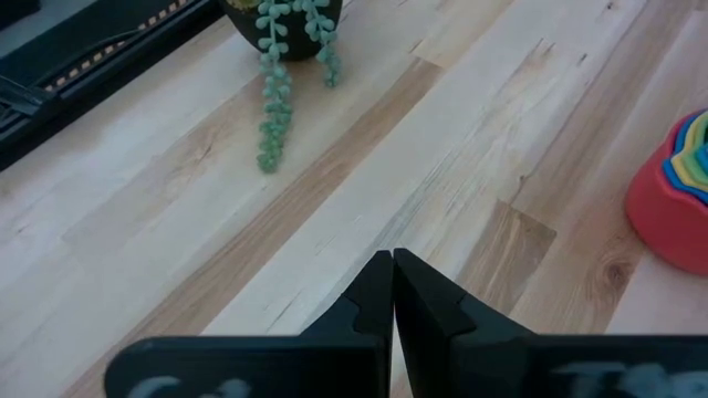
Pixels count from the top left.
Q1. Do you think the surface at (93,76) or the surface at (465,281) is closer to the camera? Answer in a sentence.
A1. The surface at (465,281) is nearer the lens.

Q2. The surface at (559,91) is how far from the camera? Roughly is fine. Tell me briefly.
A2. Somewhere near 27 cm.

Q3. What's the camera depth reading for the surface at (378,155)? Roughly is fine. Tell me briefly.
A3. Maybe 26 cm.

